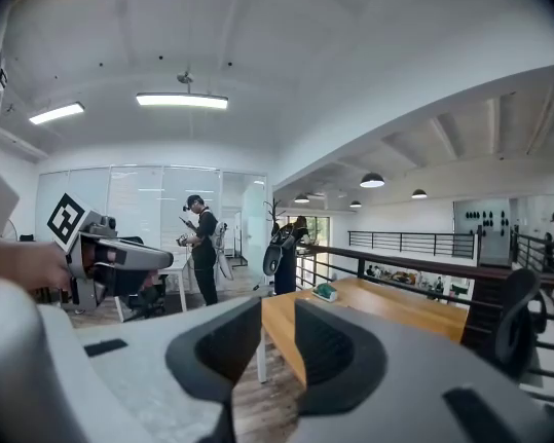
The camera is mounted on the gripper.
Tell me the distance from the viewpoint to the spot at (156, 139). The estimated depth of the spot at (156, 139) from the camera is 2.38 m.
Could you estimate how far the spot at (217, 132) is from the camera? In camera coordinates, the spot at (217, 132) has a depth of 2.86 m.
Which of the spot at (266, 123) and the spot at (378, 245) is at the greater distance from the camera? Of the spot at (266, 123) and the spot at (378, 245), the one sitting further away is the spot at (378, 245).
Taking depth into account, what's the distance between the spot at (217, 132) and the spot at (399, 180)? Going straight from the spot at (217, 132) to the spot at (399, 180) covers 7.04 m.
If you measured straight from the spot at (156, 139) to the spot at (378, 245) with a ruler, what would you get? The spot at (156, 139) and the spot at (378, 245) are 9.03 m apart.
